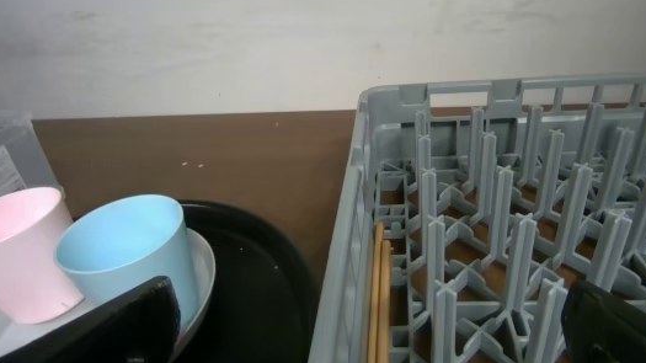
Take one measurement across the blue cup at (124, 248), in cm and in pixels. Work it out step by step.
Actual size ≈ 8.5 cm
Edges: (66, 231), (192, 269)
Size in the image = √((192 − 66)² + (269 − 231)²) = 132 px
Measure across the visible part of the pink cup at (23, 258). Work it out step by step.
Actual size ≈ 10.0 cm
Edges: (14, 192), (33, 322)
Size in the image = √((33 − 14)² + (322 − 192)²) = 131 px
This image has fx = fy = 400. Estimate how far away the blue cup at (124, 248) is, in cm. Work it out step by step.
Distance from the camera = focal length × actual size ÷ size in the image = 400 × 8.5 ÷ 132 = 25.8 cm
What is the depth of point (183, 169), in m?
0.514
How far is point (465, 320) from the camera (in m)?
0.255
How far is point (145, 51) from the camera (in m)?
0.629
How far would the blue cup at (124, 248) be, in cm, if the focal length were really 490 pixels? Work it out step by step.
Distance from the camera = focal length × actual size ÷ size in the image = 490 × 8.5 ÷ 132 = 31.6 cm
